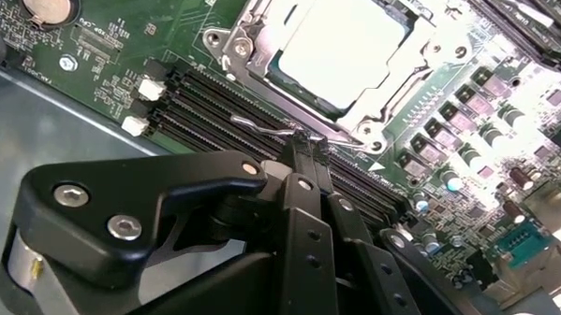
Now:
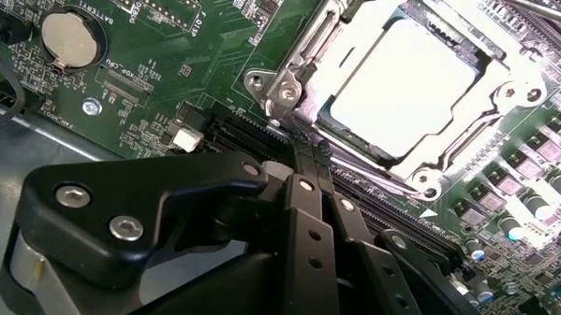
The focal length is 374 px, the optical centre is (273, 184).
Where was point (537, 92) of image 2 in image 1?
[463, 49]
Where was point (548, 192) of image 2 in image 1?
[481, 145]
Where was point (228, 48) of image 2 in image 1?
[187, 8]
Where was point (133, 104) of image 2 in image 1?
[105, 60]
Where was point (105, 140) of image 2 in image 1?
[81, 95]
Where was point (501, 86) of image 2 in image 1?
[429, 43]
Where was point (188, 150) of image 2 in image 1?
[153, 99]
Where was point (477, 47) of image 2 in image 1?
[407, 8]
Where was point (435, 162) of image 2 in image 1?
[379, 116]
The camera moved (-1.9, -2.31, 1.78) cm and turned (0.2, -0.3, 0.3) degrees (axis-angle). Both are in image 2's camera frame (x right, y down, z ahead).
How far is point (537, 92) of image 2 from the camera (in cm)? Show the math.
Match in image 1: (463, 49)
Lens distortion: small
With the camera's turn undone = (463, 49) rotated by (-0.2, 0.3, -0.3) degrees = (465, 49)
Shift in x = 465 − 537 = -72 px
Pixels from centre = 465 − 273 = 192 px
Depth = (focal length × move right − pixels from centre × move ahead) ÷ shift = (374 × (-1.9) − 192 × 1.78) ÷ (-72) = (-710.6 − 341.76) ÷ (-72) = -1052.36 ÷ (-72) = 14.6 cm
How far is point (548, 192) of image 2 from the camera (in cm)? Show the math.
Match in image 1: (481, 145)
Lens distortion: small
With the camera's turn undone = (481, 145) rotated by (-0.2, 0.3, -0.3) degrees = (483, 145)
Shift in x = 483 − 548 = -65 px
Pixels from centre = 483 − 273 = 210 px
Depth = (focal length × move right − pixels from centre × move ahead) ÷ shift = (374 × (-1.9) − 210 × 1.78) ÷ (-65) = (-710.6 − 373.8) ÷ (-65) = -1084.4 ÷ (-65) = 16.7 cm
